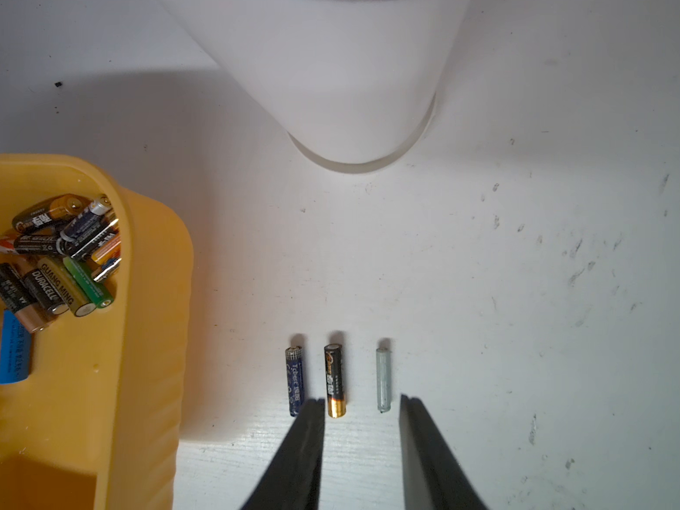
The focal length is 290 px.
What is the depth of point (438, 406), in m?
0.227
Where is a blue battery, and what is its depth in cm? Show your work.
Position in the image: (14, 367)
Edge pixels: (12, 382), (18, 321)
Apparent span = √((18 − 12)² + (382 − 321)²) = 61 px
Actual span ≈ 4.7 cm
Depth = focal length × actual span / apparent span = 290 × 4.7 / 61 = 22.3 cm
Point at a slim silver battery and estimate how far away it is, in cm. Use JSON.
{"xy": [382, 354], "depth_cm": 22.3}
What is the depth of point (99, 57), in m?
0.260
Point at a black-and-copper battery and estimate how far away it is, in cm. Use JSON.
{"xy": [333, 358], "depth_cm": 22.3}
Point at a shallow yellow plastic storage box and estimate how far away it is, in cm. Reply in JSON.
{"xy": [66, 440], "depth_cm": 24.8}
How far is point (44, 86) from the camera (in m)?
0.266
